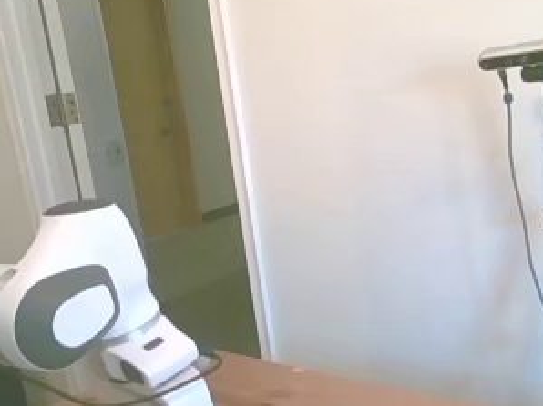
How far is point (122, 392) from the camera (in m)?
0.786
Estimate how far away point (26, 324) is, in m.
0.609
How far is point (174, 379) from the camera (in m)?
0.705
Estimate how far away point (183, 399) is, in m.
0.700
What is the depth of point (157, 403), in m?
0.735
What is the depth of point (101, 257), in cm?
67.7
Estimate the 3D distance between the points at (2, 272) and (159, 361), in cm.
16.7
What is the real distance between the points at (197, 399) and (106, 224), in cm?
19.4
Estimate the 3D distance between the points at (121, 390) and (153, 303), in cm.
12.1
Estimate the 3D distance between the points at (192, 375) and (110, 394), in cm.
15.5
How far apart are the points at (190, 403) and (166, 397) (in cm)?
2.5
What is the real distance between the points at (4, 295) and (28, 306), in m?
0.030
